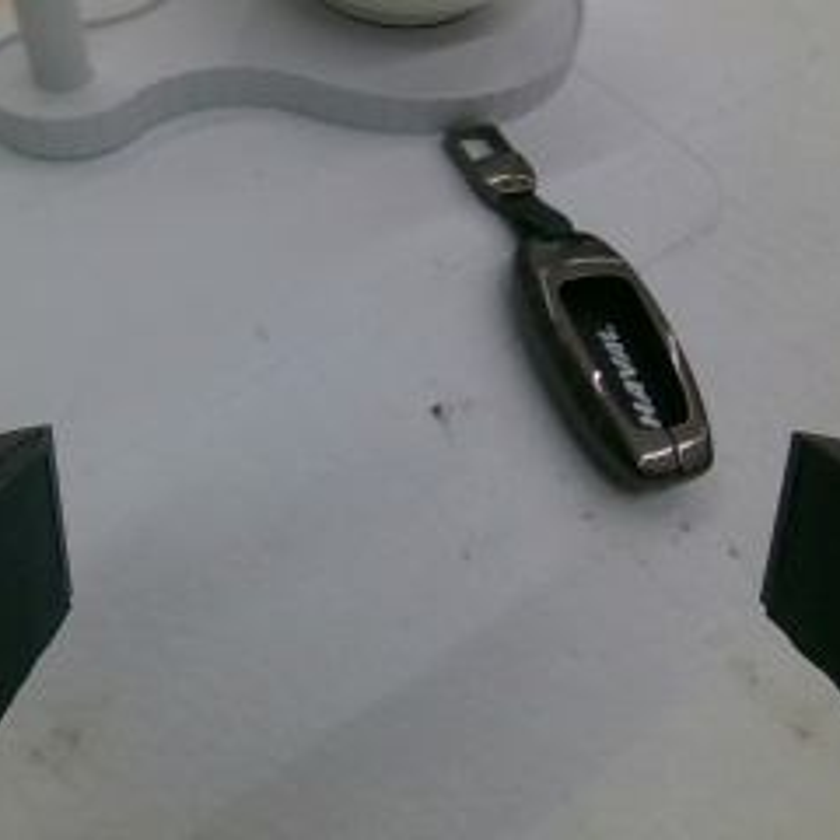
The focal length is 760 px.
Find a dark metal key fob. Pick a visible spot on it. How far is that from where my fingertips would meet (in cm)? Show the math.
Where the fingertips would meet: at (404, 470), depth: about 11.4 cm
Dark metal key fob: at (603, 344), depth: about 22.0 cm
Ahead = object depth - fingertip depth = 22.0 - 11.4 = 10.6 cm
Right of the fingertips: about 6.7 cm
Down from the fingertips: about -2.9 cm
Distance = sqrt(ahead^2 + right^2 + down^2) = sqrt(10.6^2 + 6.7^2 + (-2.9)^2) = 12.9 cm
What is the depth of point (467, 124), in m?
0.29
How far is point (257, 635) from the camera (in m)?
0.18
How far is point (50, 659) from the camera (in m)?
0.17
